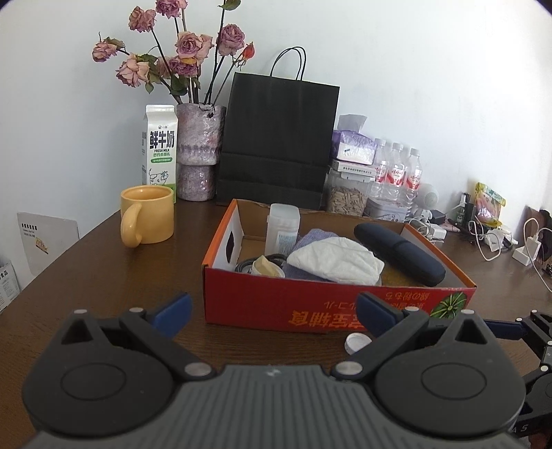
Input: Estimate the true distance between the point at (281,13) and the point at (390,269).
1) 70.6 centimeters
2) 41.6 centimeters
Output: 1
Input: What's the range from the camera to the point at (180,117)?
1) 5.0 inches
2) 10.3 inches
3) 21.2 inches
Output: 3
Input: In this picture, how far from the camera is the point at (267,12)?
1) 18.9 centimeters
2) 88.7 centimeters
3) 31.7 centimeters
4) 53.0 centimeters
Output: 4
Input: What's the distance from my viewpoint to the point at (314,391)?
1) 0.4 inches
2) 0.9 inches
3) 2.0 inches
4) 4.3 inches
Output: 3
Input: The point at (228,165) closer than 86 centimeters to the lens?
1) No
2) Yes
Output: 2
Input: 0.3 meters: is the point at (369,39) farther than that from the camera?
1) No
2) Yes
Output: 2
